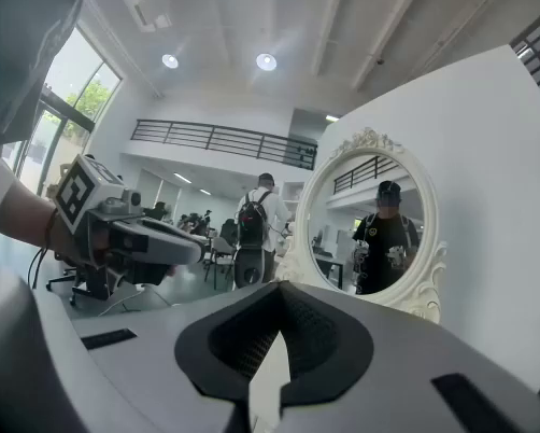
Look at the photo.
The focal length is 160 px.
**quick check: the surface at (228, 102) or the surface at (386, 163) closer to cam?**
the surface at (386, 163)

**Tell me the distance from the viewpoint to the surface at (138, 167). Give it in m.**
4.08 m

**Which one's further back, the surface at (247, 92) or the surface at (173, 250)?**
the surface at (247, 92)

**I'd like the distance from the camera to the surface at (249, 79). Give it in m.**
3.66 m

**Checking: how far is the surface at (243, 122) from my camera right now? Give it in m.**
3.79 m

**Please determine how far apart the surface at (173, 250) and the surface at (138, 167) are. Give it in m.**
5.70 m

